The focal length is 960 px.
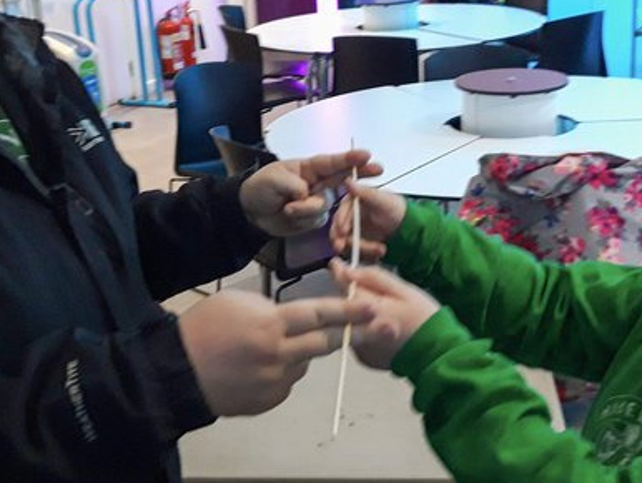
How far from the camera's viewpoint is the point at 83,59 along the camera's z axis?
4.58 meters

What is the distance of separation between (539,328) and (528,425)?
368 mm

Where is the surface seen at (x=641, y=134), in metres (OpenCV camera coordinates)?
(0.99, -0.33, 2.93)

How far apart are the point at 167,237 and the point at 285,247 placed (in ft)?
6.04

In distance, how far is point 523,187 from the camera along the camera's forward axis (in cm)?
224

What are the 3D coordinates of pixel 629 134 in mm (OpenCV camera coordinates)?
(957, -333, 2936)

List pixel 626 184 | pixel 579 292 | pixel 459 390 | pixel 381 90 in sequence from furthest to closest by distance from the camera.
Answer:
pixel 381 90 > pixel 626 184 > pixel 579 292 > pixel 459 390

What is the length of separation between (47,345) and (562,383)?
71.1 inches

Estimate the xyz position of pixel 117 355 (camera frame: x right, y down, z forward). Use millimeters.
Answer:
(-176, 98, 838)

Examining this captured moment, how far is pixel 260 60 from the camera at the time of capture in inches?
180

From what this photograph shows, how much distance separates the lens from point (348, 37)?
4.28m

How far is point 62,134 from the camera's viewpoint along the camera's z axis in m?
1.16

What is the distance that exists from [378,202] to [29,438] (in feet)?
1.82

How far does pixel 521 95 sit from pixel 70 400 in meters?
2.32

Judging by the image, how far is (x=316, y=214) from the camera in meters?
1.33

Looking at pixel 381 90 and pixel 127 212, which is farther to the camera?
pixel 381 90

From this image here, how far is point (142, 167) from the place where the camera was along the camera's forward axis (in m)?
5.88

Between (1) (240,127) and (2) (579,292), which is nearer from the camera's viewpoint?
(2) (579,292)

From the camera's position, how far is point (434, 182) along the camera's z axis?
102 inches

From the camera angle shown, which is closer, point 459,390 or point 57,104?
point 459,390

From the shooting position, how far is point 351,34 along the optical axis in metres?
4.85

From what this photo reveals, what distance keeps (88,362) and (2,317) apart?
0.17 metres

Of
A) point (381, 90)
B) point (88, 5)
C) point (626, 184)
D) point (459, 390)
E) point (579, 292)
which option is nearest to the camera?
point (459, 390)
